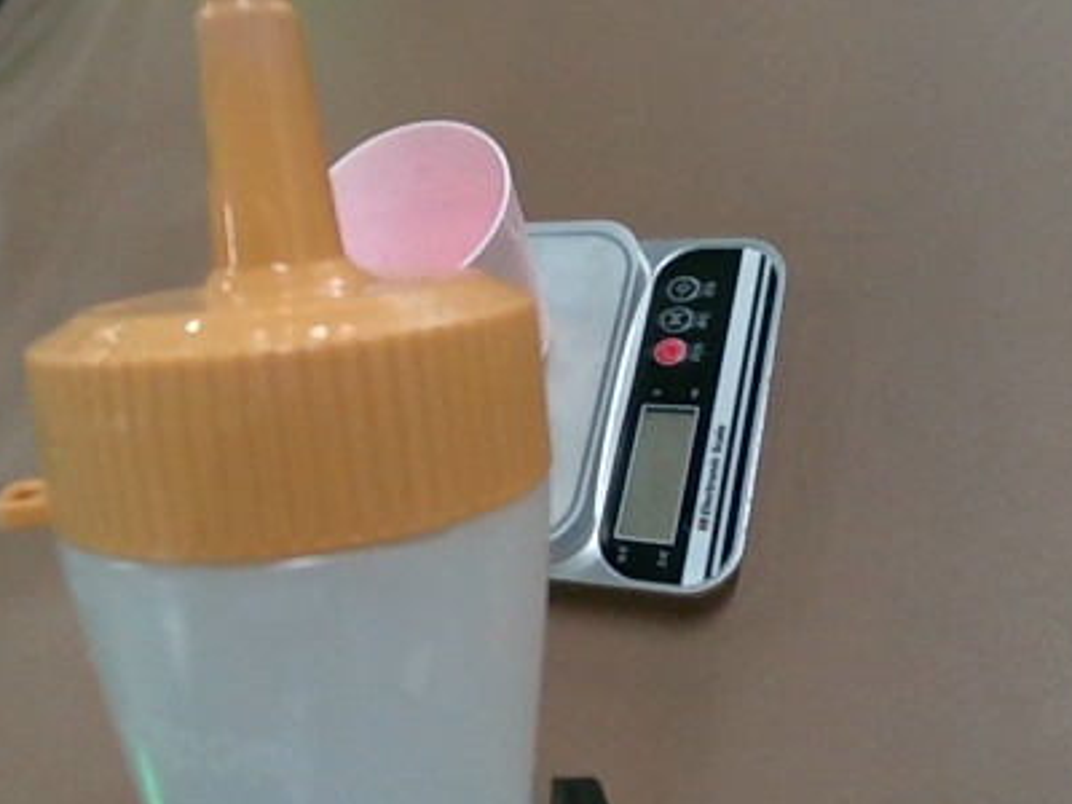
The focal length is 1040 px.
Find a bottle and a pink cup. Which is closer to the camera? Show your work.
Bottle: pixel (293, 489), depth: about 8.3 cm
Pink cup: pixel (424, 194), depth: about 36.8 cm
Comparison: 8.3 < 36.8
Closer to the camera: bottle
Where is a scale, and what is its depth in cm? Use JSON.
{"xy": [663, 328], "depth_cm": 39.9}
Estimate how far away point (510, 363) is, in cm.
9.3
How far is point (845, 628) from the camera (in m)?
0.342
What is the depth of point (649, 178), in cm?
46.2
